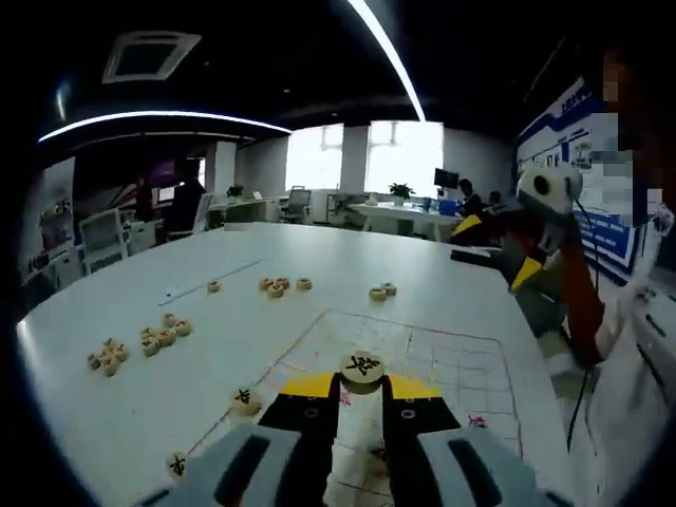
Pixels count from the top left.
- camera proximity the spot at [223, 391] vs the spot at [474, 284]: The spot at [223, 391]
- camera proximity the spot at [318, 158] vs the spot at [451, 193]: The spot at [451, 193]
- camera proximity the spot at [386, 134] vs the spot at [179, 372]: The spot at [179, 372]
- the spot at [204, 428] depth estimate: 0.120 m
